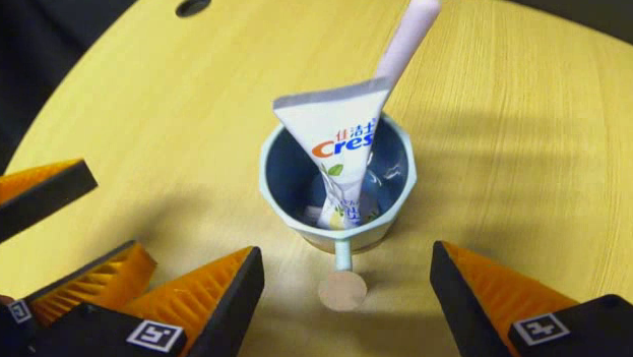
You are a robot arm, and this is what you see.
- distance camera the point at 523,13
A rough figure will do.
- 30 cm
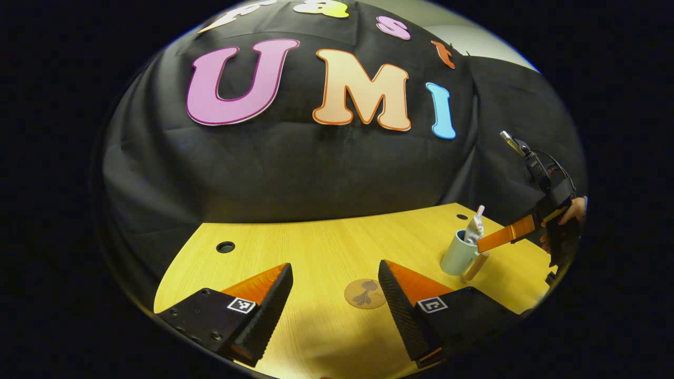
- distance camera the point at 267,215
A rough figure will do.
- 47 cm
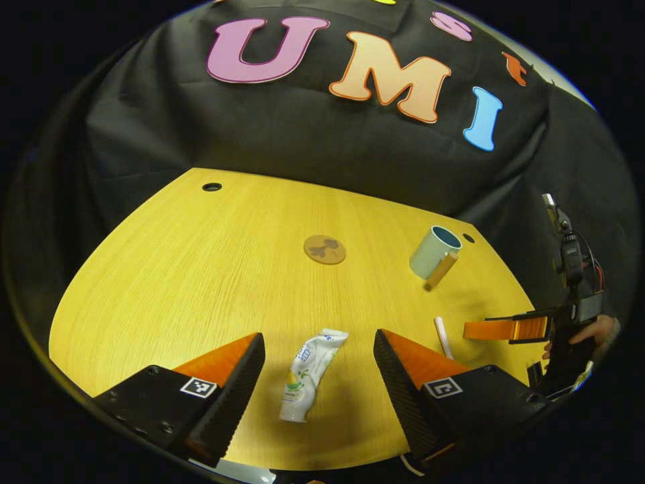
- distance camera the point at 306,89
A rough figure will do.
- 43 cm
